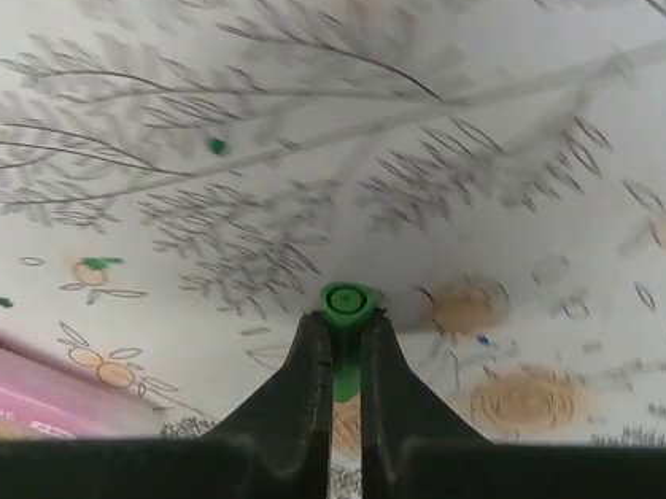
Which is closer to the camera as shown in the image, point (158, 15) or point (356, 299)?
point (158, 15)

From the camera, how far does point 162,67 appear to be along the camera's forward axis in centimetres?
11.3

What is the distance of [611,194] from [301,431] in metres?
0.07

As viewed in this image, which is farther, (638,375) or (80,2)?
(638,375)

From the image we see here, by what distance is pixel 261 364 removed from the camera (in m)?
0.17

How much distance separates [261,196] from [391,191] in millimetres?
27

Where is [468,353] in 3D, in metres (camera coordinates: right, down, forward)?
(0.033, 0.025, 0.151)

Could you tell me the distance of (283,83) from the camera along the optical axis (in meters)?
0.11

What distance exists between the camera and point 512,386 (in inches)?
6.19

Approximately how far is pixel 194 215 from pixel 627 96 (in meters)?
0.09

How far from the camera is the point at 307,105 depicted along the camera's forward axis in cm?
11.3

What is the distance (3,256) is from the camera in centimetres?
15.5

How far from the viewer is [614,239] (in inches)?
4.77

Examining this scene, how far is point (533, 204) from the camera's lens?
11.9cm

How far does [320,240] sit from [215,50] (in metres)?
0.04

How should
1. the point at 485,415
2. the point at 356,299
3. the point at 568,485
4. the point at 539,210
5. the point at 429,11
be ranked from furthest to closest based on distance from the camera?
the point at 485,415 → the point at 356,299 → the point at 539,210 → the point at 429,11 → the point at 568,485

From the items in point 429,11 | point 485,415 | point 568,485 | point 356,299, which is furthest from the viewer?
point 485,415

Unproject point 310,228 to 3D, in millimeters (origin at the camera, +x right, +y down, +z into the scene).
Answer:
(-5, -5, 133)

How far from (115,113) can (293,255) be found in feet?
0.15

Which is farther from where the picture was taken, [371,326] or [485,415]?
[485,415]

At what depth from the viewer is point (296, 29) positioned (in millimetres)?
104

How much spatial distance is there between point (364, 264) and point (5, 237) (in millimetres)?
86

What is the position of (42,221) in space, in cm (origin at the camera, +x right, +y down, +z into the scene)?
(-6.6, -0.6, 14.5)
